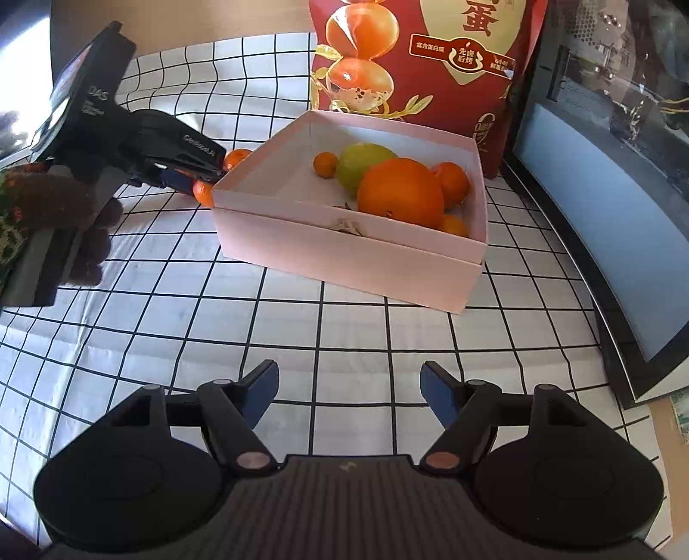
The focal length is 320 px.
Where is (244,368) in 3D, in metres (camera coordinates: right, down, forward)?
(-0.067, 0.051, 0.197)

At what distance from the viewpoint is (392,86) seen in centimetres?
30.2

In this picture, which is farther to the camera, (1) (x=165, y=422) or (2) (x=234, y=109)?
(2) (x=234, y=109)

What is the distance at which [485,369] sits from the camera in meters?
0.204

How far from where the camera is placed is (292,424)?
0.175m

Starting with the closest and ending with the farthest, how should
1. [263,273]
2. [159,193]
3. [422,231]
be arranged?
[422,231] < [263,273] < [159,193]

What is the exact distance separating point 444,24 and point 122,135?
0.315 metres

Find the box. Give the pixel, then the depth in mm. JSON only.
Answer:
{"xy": [345, 254], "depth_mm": 222}

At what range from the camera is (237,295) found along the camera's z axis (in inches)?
9.34

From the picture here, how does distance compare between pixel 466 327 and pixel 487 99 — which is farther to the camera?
pixel 487 99

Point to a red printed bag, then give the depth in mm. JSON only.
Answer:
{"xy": [414, 65], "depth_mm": 279}

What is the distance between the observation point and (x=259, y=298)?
236mm

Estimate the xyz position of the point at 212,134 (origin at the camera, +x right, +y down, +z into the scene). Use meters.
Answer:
(-0.184, -0.212, 0.373)

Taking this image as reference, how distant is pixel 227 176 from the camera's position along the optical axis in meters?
0.228

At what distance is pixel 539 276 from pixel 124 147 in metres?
0.359

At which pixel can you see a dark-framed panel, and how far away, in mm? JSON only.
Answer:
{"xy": [603, 241], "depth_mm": 215}

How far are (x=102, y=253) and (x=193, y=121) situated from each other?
0.927 ft

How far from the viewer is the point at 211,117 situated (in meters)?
0.366

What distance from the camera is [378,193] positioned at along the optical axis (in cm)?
23.2

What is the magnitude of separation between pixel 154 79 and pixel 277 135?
12.50 inches
